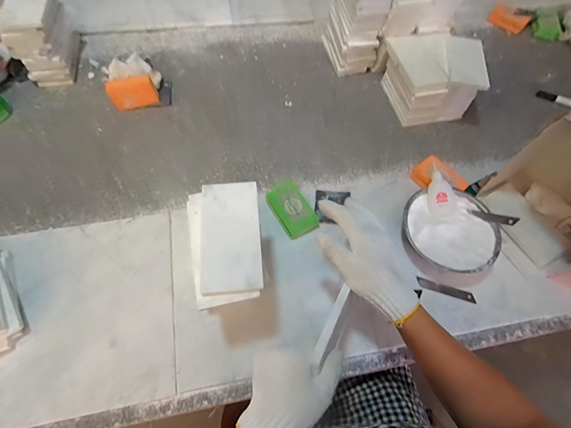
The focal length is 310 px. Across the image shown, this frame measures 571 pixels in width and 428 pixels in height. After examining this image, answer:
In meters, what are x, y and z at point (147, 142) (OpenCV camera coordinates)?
(-0.298, -0.154, 0.675)

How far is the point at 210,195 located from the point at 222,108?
36.6 centimetres

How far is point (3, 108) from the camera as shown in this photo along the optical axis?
2.227 ft

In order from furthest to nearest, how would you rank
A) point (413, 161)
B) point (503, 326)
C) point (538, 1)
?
point (538, 1), point (413, 161), point (503, 326)

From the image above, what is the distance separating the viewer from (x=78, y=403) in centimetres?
44.8

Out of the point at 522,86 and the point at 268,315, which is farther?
the point at 522,86

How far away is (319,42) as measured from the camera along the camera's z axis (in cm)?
85.1

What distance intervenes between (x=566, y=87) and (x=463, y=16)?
0.346 metres

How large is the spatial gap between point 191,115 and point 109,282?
39.8 cm

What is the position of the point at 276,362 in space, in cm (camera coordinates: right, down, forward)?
(-1.0, 16.1, 33.9)

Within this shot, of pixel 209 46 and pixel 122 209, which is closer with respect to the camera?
pixel 122 209

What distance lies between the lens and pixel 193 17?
2.847ft

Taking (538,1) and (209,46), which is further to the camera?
(538,1)

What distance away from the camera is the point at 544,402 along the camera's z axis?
123.6 centimetres

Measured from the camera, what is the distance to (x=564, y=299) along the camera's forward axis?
0.558 metres

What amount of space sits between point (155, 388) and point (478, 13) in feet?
4.140

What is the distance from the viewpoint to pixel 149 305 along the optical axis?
509 millimetres

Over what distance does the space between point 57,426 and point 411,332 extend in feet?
1.651

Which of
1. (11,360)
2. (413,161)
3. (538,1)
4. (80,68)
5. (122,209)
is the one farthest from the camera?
(538,1)

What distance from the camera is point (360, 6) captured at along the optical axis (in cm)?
66.2

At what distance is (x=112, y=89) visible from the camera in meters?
0.671

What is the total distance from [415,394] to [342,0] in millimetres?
839

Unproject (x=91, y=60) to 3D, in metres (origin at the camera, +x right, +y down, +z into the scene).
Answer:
(-0.480, -0.379, 0.772)
